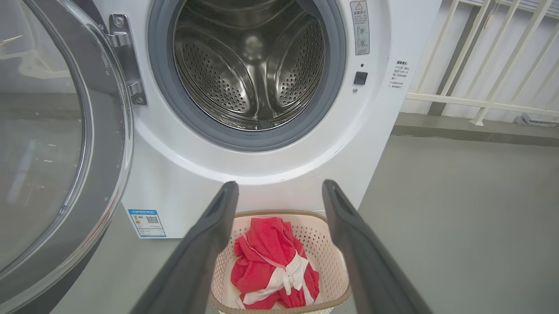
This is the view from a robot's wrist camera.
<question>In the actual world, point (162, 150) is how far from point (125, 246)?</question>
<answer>342 mm or so.</answer>
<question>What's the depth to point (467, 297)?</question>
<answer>524 mm.</answer>
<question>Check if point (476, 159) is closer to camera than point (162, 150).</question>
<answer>No</answer>
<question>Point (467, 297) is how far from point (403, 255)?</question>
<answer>approx 173 mm</answer>
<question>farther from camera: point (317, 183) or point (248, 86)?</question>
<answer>The farther one is point (248, 86).</answer>
